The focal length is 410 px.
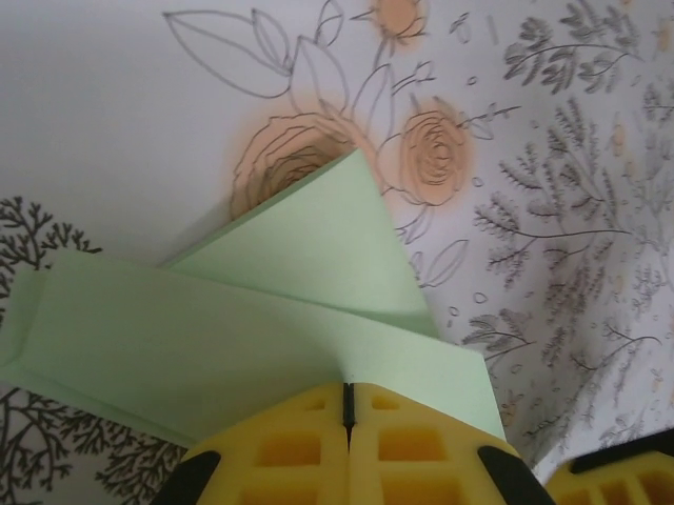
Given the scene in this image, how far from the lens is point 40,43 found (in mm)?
63

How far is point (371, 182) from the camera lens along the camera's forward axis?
0.094 m

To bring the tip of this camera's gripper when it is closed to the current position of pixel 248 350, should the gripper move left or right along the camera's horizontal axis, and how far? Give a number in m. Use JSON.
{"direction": "left", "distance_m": 0.020}

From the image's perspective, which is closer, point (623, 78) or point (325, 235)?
point (325, 235)

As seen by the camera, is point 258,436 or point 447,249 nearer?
point 258,436

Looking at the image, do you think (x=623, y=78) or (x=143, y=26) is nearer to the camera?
(x=143, y=26)

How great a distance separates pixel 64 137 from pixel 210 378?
48 mm

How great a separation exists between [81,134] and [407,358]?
3.28 inches

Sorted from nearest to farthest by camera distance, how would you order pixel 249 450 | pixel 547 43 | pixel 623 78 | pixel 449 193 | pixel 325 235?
pixel 249 450, pixel 325 235, pixel 449 193, pixel 547 43, pixel 623 78

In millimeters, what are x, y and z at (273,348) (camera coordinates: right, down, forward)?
(-13, 19, 81)

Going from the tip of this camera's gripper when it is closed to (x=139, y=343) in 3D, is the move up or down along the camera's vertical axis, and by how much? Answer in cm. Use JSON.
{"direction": "up", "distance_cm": 1.9}

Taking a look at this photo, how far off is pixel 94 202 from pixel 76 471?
0.153 feet

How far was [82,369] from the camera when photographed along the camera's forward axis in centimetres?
6.7

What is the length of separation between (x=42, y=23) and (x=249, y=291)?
5.4 centimetres

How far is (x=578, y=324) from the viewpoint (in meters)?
0.174

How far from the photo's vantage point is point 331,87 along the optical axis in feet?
0.307

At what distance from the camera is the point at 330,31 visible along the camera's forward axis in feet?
0.303

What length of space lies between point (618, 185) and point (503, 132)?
0.301 ft

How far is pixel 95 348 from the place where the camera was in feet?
0.220

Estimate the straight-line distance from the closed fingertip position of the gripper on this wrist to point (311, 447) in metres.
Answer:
0.023

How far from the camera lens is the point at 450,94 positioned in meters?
0.116

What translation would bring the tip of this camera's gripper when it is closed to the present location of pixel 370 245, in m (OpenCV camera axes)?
(0.005, -0.036, 0.000)

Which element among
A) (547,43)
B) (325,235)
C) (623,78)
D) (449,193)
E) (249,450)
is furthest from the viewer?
(623,78)

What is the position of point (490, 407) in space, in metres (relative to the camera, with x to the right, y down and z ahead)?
(0.046, 0.048, 0.126)

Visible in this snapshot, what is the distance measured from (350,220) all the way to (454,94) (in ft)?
0.185

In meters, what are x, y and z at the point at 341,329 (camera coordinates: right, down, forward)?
(0.000, 0.017, 0.089)

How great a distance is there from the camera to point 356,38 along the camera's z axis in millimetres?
96
